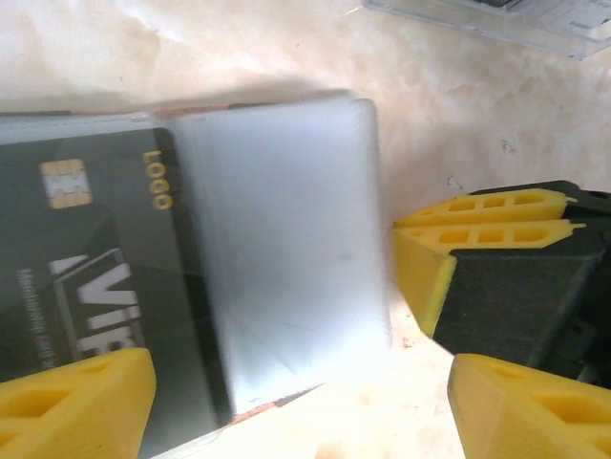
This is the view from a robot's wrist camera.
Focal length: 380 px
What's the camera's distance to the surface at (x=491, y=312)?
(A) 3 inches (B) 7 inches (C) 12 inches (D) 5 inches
D

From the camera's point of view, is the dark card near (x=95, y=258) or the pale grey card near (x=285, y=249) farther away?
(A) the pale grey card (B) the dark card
A

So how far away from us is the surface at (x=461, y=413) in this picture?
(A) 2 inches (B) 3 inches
B

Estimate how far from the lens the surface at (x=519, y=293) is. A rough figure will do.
4 inches

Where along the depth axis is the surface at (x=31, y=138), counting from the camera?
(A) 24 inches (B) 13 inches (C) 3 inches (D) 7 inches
C

